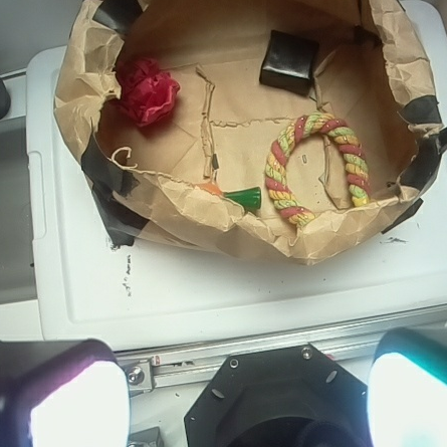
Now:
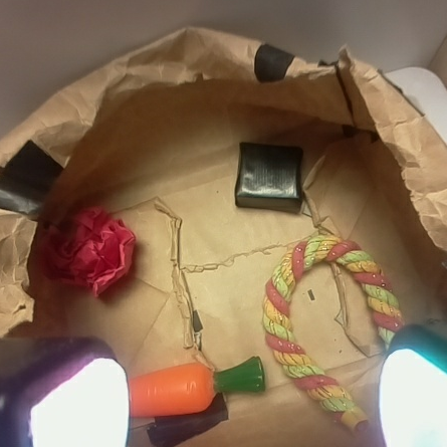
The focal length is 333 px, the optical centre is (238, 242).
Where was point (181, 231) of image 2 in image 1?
[213, 94]
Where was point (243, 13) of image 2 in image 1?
out of view
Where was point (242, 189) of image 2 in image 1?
[267, 65]
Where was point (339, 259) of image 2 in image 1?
[330, 132]
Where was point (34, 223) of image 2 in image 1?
[122, 42]
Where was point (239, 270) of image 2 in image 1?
[253, 131]
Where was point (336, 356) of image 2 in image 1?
[314, 204]
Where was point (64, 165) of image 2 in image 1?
[143, 9]
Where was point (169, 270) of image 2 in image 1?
[199, 121]
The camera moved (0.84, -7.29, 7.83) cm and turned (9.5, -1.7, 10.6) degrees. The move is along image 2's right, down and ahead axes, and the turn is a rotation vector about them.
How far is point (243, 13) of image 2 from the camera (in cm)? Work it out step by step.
In image 1: out of view, so can't triangulate
Estimated depth: about 18.4 cm
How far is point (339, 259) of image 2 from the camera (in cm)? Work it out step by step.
In image 1: (330, 132)
Lens distortion: small
Corrected for the turn = (330, 132) rotated by (-9.5, 1.7, -10.6) degrees = (320, 175)
Parallax in y = 175 - 259 = -84 px
Pixels from centre = 175 - 242 = -67 px
Depth = (focal length * move down - pixels from centre * move ahead) / parallax = (333 * (-7.29) - (-67) * 7.83) / (-84) = (-2427.57 - (-524.61)) / (-84) = -1902.96 / (-84) = 22.7 cm
